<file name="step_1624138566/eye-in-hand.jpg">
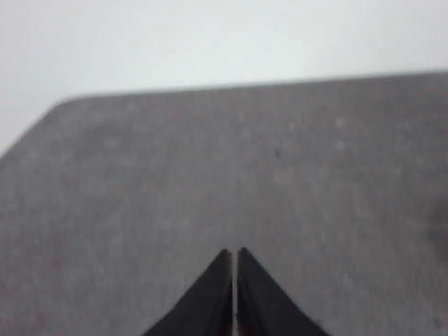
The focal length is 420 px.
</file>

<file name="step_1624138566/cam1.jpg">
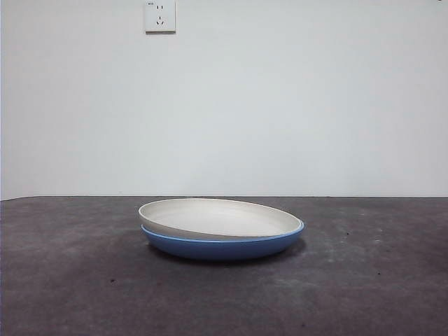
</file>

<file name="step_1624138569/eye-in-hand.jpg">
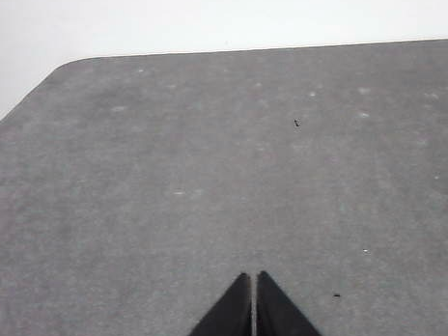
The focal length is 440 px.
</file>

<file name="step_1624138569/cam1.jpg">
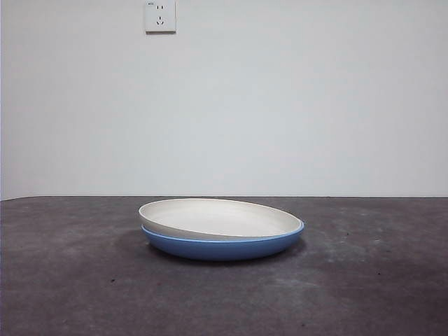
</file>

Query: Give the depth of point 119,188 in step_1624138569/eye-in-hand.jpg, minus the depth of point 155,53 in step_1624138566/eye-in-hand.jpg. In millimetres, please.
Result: -312 mm
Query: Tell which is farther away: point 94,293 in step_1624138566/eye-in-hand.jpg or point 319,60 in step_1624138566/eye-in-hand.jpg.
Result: point 319,60 in step_1624138566/eye-in-hand.jpg
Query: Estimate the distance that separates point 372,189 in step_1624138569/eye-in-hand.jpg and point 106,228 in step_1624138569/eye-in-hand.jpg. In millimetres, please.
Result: 215 mm
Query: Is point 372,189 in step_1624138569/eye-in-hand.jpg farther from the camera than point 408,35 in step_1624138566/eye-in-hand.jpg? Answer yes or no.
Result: no
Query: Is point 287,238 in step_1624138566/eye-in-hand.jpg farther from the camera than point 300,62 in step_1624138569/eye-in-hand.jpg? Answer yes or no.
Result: no
